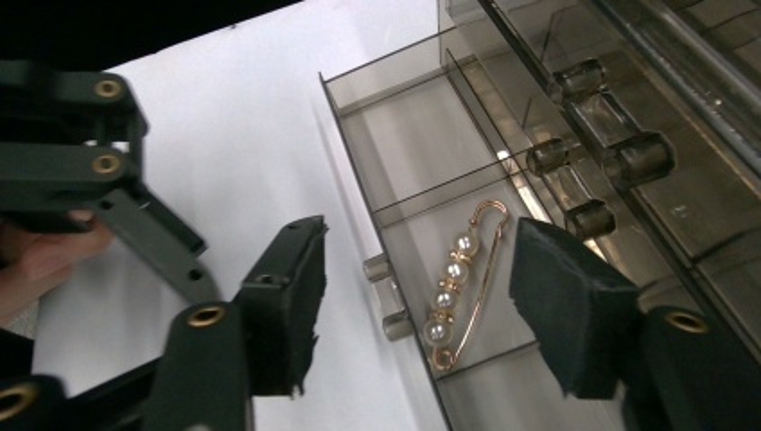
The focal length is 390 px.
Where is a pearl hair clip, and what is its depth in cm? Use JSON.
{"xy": [437, 329], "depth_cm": 16.4}
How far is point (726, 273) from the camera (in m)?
0.085
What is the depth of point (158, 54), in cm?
26.8
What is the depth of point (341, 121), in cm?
21.8
